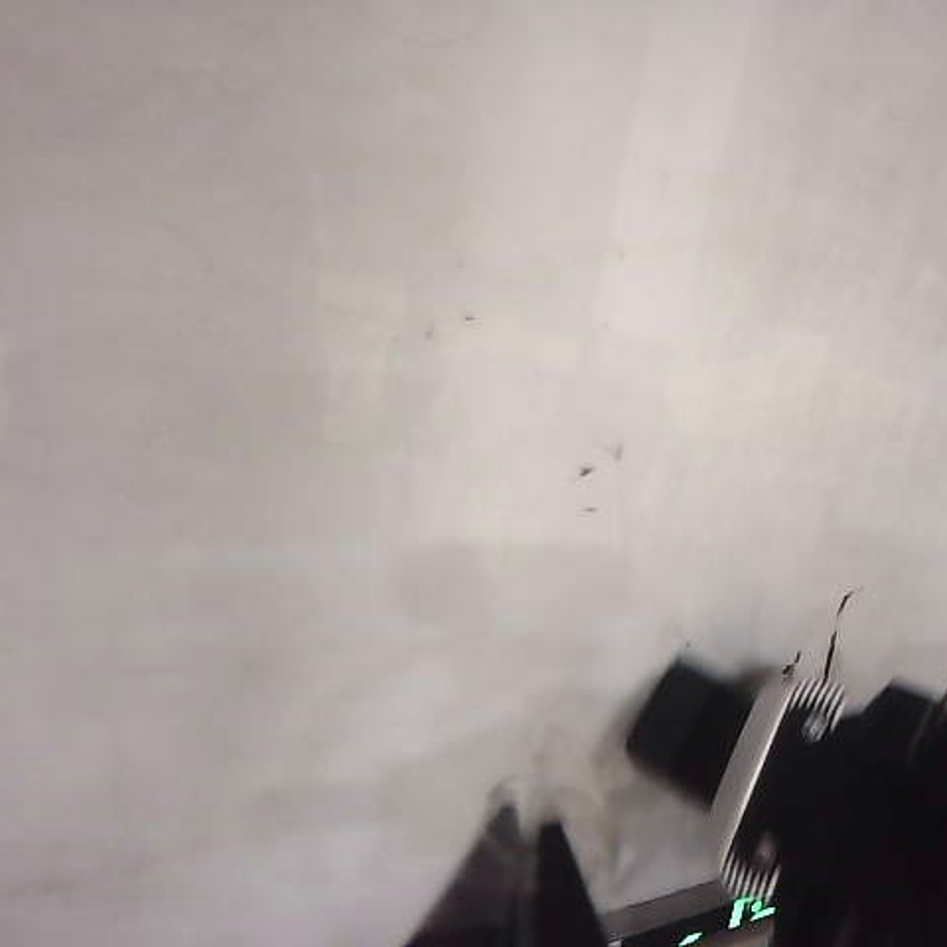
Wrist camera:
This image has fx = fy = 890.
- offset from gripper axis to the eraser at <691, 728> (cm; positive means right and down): 4.1, 18.9
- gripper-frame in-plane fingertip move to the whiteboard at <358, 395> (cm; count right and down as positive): -6.5, 2.5
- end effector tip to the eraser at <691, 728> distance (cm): 28.2
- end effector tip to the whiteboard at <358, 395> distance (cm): 18.5
